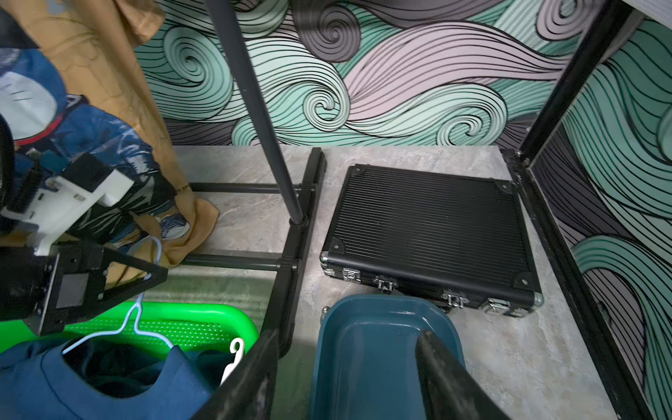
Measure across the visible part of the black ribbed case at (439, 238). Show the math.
Physical size ≈ 29.1 cm
Opposite edges: (330, 223), (531, 252)
Apparent size = √((531 − 330)² + (252 − 223)²) = 203 px
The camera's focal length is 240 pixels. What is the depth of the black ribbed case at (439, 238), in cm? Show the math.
Depth = focal length × physical size ÷ apparent size = 240 × 29.1 ÷ 203 = 34.4 cm
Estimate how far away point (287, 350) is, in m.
0.334
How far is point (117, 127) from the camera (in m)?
0.358
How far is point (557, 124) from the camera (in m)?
0.468
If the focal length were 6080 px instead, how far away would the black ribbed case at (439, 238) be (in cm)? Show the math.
Depth = focal length × physical size ÷ apparent size = 6080 × 29.1 ÷ 203 = 871.6 cm
